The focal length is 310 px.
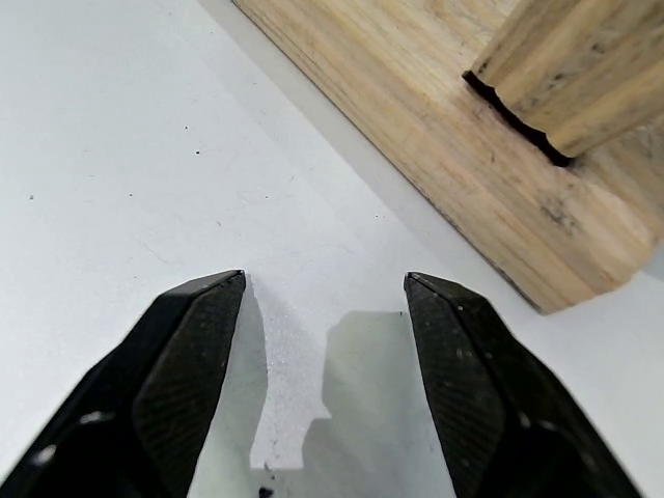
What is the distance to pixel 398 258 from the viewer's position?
11.6 centimetres

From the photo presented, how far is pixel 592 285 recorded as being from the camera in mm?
92

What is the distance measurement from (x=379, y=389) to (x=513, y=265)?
0.063 meters

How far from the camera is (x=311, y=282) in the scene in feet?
0.357

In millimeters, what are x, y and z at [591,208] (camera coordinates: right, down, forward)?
(78, -17, 94)

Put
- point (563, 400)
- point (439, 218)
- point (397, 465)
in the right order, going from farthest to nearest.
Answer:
point (439, 218)
point (397, 465)
point (563, 400)

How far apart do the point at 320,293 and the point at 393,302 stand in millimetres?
26

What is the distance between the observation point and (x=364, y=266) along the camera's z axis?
0.114 metres

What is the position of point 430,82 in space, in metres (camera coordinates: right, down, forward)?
(0.033, -0.063, 0.108)

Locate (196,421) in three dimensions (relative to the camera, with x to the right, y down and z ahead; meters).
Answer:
(-0.030, 0.035, 0.070)

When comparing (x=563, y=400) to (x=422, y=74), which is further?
(x=422, y=74)

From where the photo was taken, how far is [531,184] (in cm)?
9.5

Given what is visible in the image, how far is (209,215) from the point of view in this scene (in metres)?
0.113

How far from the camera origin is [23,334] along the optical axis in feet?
0.305

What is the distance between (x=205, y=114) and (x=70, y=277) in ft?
0.256

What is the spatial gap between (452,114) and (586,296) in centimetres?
7.0

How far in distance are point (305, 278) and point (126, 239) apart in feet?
0.203

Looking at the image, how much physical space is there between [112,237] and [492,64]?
0.441 ft

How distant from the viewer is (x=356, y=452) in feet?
0.299

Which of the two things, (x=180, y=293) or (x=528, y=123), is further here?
(x=528, y=123)

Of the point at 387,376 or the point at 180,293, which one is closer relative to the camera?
the point at 180,293

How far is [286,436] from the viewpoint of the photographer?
0.296 feet

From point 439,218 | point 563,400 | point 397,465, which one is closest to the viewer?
point 563,400
